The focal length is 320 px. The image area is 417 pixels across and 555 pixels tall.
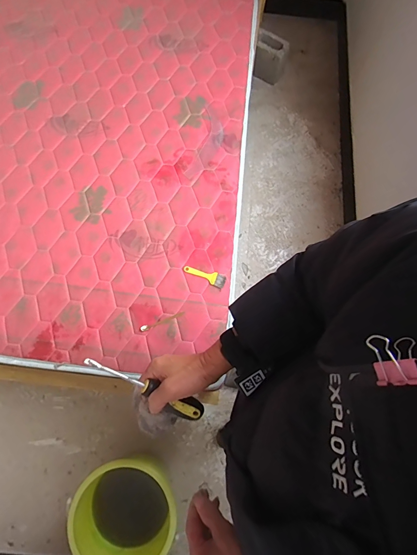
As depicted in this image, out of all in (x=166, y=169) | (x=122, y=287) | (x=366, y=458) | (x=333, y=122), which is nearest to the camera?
(x=366, y=458)

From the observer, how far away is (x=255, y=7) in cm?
138.5

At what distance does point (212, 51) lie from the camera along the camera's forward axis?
127.7 centimetres

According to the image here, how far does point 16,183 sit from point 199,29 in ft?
3.175

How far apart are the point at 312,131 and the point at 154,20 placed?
96.2cm

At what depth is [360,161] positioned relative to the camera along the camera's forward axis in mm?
1592

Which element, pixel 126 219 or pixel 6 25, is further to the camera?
pixel 6 25

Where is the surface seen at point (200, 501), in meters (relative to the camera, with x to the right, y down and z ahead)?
(-0.013, 0.332, 0.473)

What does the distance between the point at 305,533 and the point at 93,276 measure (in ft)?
2.985

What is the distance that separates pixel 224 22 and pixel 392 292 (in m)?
1.554

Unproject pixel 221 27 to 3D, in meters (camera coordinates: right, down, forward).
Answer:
(0.055, -1.034, 1.318)

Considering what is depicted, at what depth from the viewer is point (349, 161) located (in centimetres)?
167.7

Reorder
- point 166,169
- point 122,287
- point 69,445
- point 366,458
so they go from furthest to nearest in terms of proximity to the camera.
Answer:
point 69,445 → point 166,169 → point 122,287 → point 366,458

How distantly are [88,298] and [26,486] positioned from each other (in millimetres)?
830

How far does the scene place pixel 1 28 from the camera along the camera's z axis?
1304mm

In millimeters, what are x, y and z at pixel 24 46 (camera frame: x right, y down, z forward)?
(-736, -928, 1280)

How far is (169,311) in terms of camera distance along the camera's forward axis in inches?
38.91

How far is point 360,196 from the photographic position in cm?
169.3

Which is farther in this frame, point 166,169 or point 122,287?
point 166,169

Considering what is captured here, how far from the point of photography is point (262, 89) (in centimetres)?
183.4

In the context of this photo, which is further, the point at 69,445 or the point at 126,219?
the point at 69,445

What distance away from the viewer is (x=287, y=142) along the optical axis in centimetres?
176.9

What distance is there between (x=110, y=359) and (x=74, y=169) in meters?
0.674
